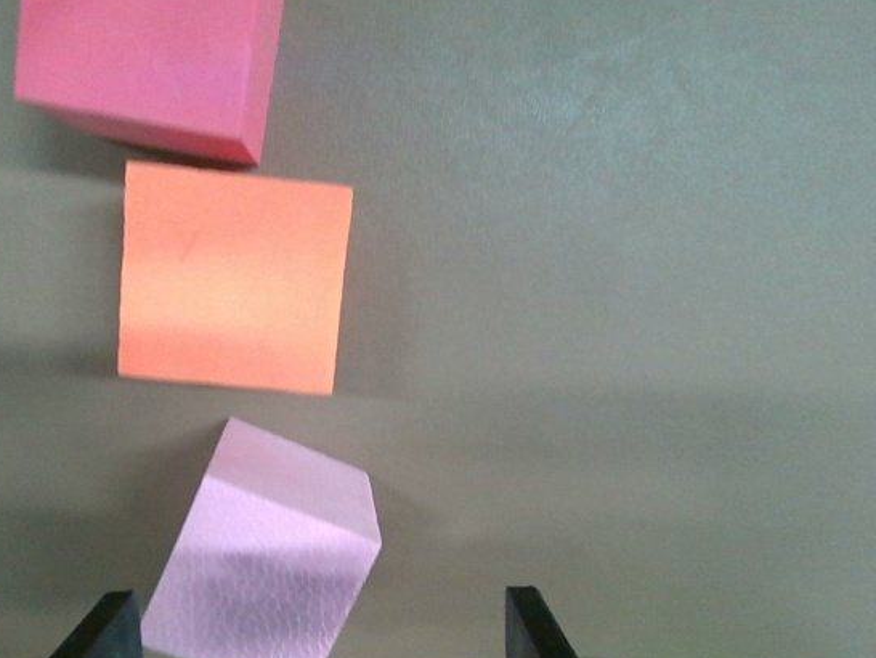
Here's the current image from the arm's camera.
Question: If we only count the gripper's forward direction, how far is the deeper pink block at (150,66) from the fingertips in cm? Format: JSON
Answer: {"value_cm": 1.3}

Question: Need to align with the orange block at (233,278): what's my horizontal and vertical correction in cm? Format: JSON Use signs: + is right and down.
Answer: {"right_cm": -2.6, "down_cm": -8.4}

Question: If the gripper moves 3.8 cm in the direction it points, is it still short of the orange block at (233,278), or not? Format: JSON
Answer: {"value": false}

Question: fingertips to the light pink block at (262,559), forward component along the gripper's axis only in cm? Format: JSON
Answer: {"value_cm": 2.5}

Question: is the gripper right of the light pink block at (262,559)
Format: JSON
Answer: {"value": true}

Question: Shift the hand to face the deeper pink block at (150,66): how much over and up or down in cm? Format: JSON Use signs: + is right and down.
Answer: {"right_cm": -4.5, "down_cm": -13.9}

